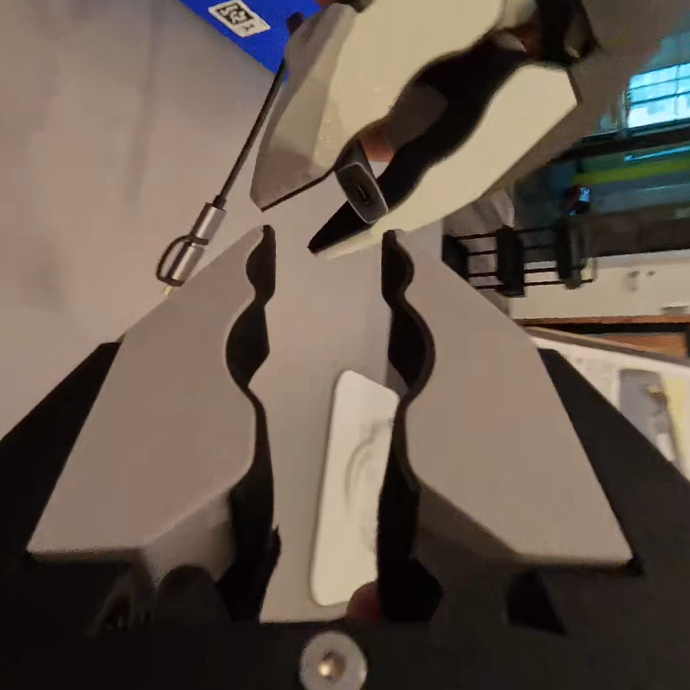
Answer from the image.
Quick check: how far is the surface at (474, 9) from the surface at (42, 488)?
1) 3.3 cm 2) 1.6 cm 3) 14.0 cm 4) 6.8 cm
3)

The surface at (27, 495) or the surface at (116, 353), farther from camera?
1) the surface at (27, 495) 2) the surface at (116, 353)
2)

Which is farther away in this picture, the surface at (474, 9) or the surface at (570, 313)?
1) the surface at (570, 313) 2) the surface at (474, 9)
1)

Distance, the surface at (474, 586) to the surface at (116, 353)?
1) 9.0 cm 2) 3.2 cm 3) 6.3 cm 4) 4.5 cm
3)

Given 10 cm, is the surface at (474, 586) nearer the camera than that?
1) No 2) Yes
2)

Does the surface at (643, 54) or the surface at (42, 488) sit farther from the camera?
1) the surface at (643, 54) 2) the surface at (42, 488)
1)

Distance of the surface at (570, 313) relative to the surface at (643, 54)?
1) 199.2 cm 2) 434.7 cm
2)

